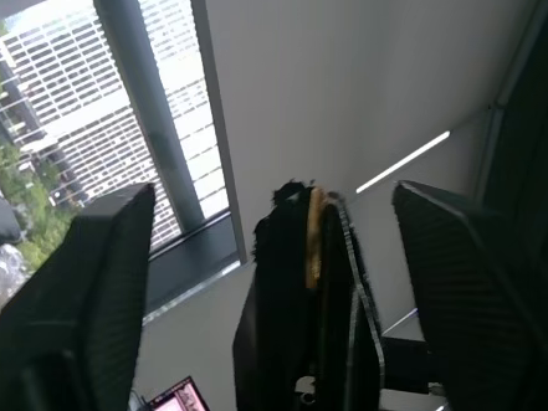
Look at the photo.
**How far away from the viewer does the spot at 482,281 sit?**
75 millimetres

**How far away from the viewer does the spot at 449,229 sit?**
85 millimetres

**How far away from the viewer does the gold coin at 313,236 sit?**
111 millimetres

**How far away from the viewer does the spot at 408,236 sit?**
103 millimetres

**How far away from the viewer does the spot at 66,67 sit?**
1201 millimetres

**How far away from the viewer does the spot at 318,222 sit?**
112 millimetres

